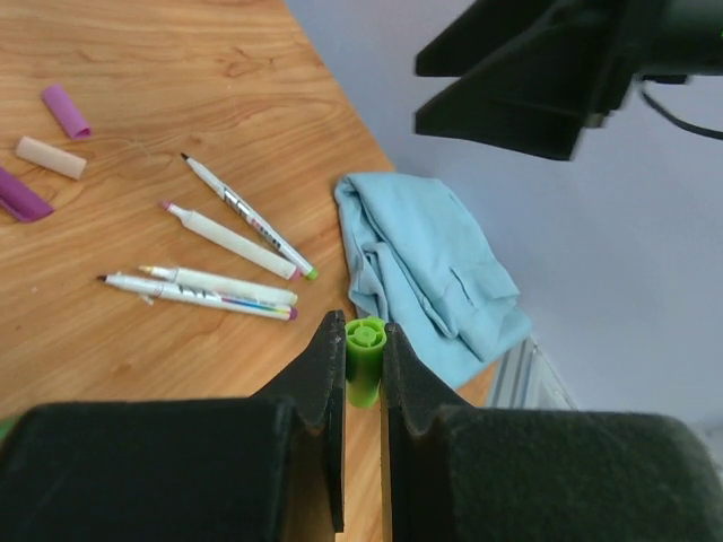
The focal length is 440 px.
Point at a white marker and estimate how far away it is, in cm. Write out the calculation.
Pixel: (194, 220)
Endpoints: (160, 203), (296, 276)
Size in pixels = √((296 - 160)² + (276 - 203)²) = 154 px
Actual size ≈ 10.7 cm
Depth = focal length · actual size / size in pixels = 440 · 10.7 / 154 = 30.6 cm
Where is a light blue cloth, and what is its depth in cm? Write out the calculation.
Pixel: (425, 271)
Endpoints: (348, 175), (488, 362)
Size in pixels = √((488 - 348)² + (362 - 175)²) = 234 px
Actual size ≈ 24.0 cm
Depth = focal length · actual size / size in pixels = 440 · 24.0 / 234 = 45.1 cm
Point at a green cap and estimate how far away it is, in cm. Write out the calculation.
Pixel: (365, 333)
Endpoints: (366, 318), (366, 408)
Size in pixels = 408 - 318 = 90 px
Actual size ≈ 2.8 cm
Depth = focal length · actual size / size in pixels = 440 · 2.8 / 90 = 13.7 cm
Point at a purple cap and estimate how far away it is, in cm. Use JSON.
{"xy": [59, 102], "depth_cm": 25.5}
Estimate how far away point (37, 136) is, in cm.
24.6
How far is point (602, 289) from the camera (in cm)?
59.3
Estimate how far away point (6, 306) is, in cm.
20.3
